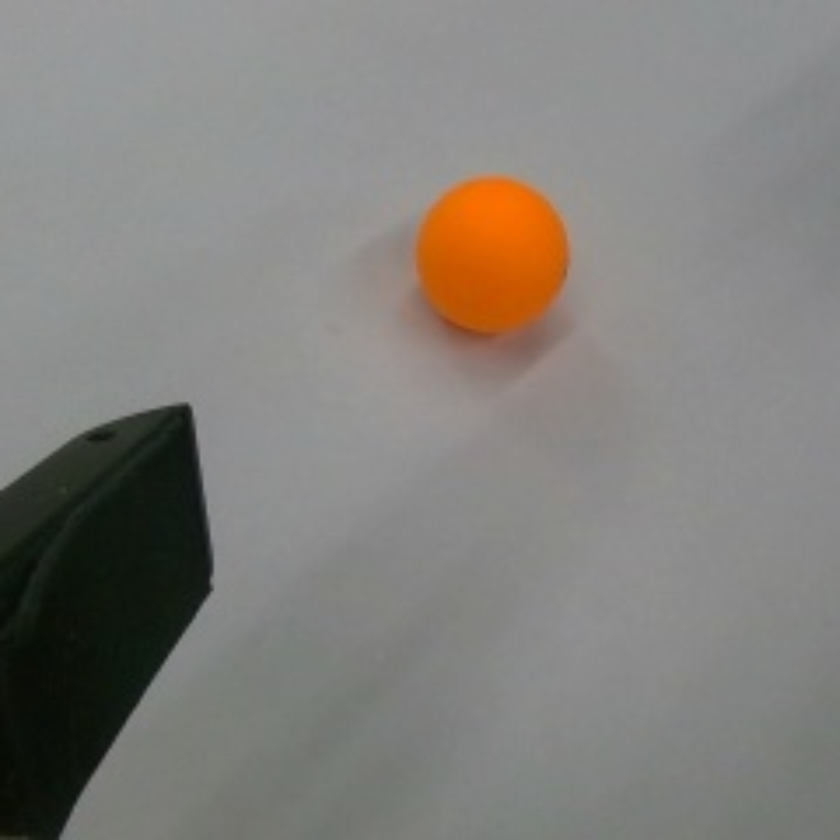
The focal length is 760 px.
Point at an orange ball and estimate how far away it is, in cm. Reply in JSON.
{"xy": [491, 236], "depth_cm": 18.6}
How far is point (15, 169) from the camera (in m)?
0.210
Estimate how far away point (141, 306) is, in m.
0.196
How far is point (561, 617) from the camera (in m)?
0.175
